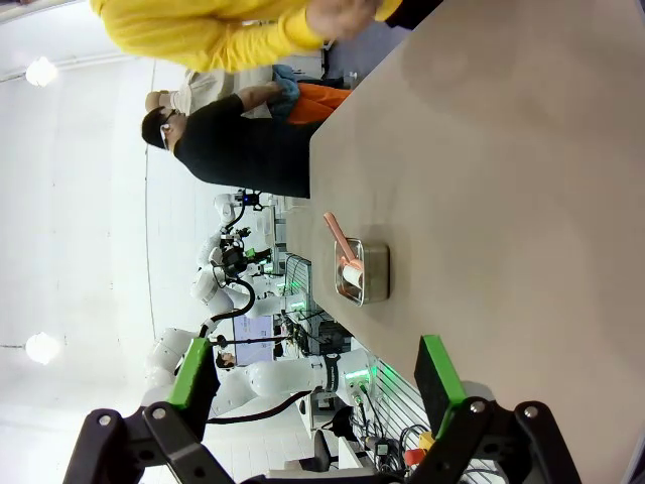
- I want to know how far the point at [67, 455] is from the camera. Answer in feet. Roughly is fine. Answer in JSON.
- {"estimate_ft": 10}
- From the camera's point of view, which is nearer: the pan at [367, 273] or the point at [46, 455]? Answer in JSON.
- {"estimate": "pan at [367, 273]"}
- Say the depth of the point at [36, 435]. Answer in feet. Roughly is fine. Answer in JSON.
- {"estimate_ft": 10}
